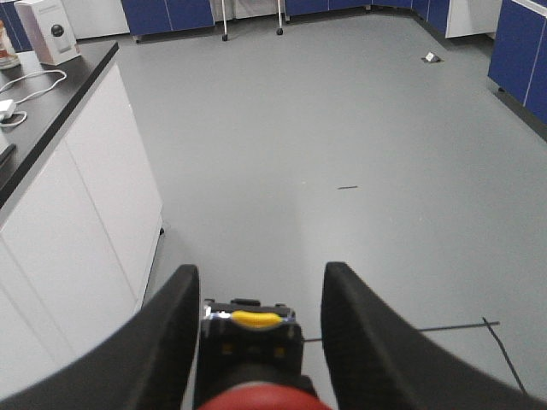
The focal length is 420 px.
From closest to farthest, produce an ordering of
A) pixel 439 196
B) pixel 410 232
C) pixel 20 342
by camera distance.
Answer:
pixel 20 342, pixel 410 232, pixel 439 196

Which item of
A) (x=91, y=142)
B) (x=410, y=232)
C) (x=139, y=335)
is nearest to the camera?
(x=139, y=335)

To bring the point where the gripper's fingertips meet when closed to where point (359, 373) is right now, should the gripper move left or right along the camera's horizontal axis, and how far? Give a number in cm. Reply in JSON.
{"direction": "right", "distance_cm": 1.9}

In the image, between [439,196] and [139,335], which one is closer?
[139,335]

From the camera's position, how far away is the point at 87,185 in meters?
1.062

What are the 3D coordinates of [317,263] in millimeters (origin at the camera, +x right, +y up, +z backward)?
(199, -280, -1530)

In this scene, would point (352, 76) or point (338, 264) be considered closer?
point (338, 264)

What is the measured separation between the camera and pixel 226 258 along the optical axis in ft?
5.281

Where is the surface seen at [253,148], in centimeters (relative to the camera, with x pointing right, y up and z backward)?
(-4.9, 20.4, -224.7)

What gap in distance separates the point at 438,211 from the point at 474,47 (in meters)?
1.870

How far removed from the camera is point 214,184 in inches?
79.52

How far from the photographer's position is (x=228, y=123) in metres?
2.504

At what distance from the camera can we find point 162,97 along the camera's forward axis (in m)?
2.981

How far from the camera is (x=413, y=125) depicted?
7.327 feet

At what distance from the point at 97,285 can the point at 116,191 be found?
1.031 ft

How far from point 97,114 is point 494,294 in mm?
1327

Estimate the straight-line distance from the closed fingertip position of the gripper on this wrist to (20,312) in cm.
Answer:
79.2

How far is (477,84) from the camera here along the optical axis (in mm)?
2521

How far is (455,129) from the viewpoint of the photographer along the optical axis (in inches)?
84.78

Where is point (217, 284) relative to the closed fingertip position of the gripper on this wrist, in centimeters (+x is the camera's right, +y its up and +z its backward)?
(-15.9, -31.7, -136.8)

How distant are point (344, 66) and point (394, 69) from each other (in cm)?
35.0

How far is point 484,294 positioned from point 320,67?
209.3cm

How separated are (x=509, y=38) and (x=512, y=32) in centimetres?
4.3

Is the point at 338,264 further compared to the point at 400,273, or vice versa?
the point at 400,273

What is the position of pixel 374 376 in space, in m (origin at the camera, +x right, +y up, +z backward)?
(0.020, -0.034, -0.076)

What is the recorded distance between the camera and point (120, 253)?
1.231m

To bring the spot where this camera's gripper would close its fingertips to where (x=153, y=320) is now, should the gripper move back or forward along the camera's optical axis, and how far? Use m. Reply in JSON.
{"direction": "back", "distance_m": 0.035}
